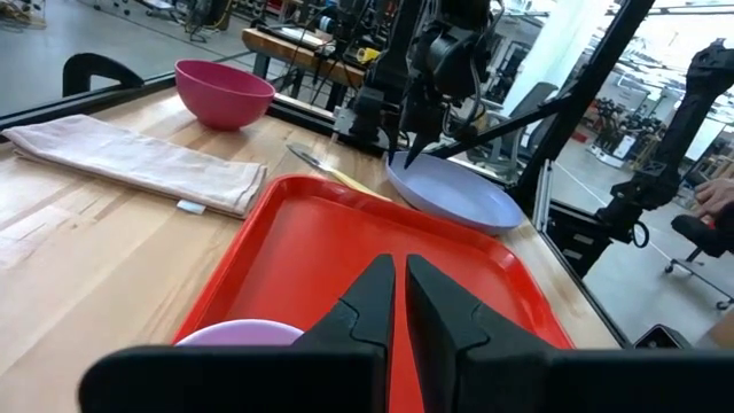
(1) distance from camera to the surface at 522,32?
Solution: 4.18 m
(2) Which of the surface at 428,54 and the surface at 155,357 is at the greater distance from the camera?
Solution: the surface at 428,54
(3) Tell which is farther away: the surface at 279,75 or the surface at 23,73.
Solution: the surface at 23,73
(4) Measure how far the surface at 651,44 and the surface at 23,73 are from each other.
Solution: 6.08 m
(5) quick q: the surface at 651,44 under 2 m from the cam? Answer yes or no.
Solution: no
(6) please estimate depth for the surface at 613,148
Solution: 4.58 m
